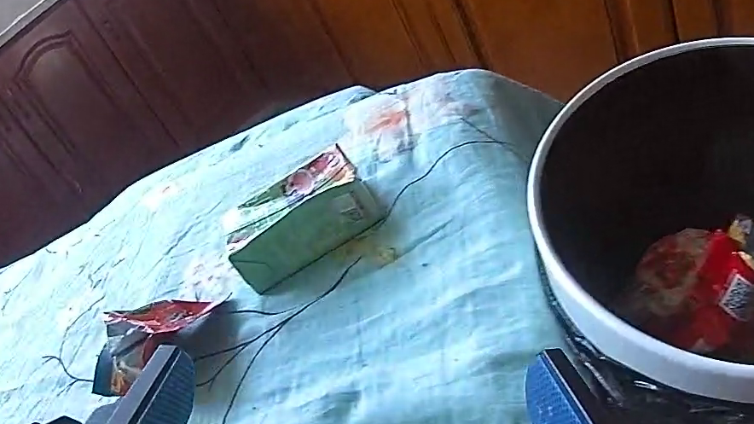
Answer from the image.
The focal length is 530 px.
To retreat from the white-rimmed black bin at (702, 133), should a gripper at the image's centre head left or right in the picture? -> Left
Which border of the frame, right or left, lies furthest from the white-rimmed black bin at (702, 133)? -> Left
